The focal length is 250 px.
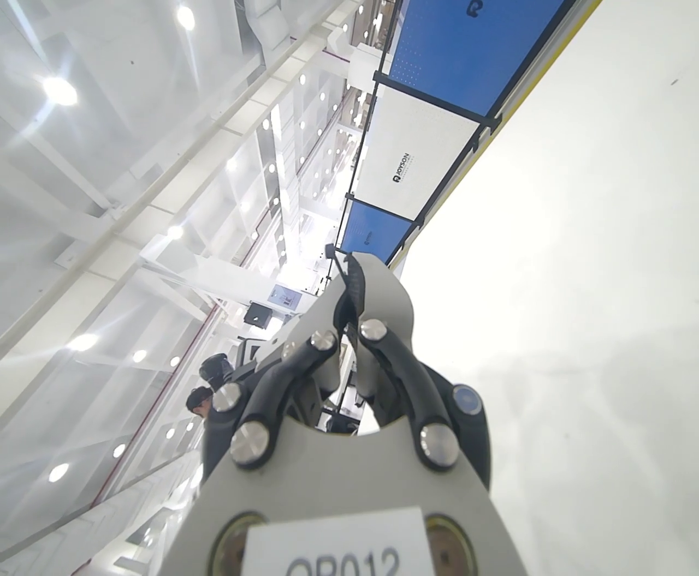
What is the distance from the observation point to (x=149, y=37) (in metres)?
2.94

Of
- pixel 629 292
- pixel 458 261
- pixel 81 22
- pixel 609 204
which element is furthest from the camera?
pixel 81 22

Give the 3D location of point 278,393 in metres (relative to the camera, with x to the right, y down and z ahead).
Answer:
(-0.024, 0.036, 0.071)

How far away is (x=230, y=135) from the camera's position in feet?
12.95

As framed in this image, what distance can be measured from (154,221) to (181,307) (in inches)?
67.75

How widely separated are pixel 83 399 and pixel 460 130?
577.3 centimetres

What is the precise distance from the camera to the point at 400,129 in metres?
2.02

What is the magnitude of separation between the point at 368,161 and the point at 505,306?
229.6cm

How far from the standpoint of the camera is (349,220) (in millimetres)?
2834

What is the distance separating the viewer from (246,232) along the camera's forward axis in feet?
17.06

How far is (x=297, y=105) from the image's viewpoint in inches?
194.41

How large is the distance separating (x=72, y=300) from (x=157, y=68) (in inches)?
120.27

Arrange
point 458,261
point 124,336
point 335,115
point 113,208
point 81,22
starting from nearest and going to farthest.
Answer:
1. point 458,261
2. point 81,22
3. point 113,208
4. point 124,336
5. point 335,115

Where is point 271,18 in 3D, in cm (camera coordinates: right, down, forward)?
(-153.4, -433.3, 415.7)

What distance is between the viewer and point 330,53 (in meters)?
4.92

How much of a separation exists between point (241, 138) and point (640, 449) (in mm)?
4922

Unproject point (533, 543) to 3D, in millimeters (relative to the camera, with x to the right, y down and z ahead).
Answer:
(100, 157, 140)

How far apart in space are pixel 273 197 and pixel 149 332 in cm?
347.1

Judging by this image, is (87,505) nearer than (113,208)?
No

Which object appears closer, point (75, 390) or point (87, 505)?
point (75, 390)

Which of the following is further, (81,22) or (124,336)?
(124,336)

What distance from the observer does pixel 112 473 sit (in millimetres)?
4125

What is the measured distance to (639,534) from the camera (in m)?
0.10
